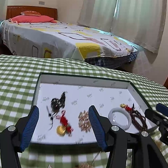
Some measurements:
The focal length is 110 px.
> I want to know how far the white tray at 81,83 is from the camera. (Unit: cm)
Roughly 33.8 cm.
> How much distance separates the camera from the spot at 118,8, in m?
The spot at 118,8 sits about 1.450 m away.
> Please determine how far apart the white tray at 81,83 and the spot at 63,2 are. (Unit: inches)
108.8 in
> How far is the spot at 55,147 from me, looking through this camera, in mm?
Close to 147 mm.
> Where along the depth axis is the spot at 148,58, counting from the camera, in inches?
Looks like 59.0 in.
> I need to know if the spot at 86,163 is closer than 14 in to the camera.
yes
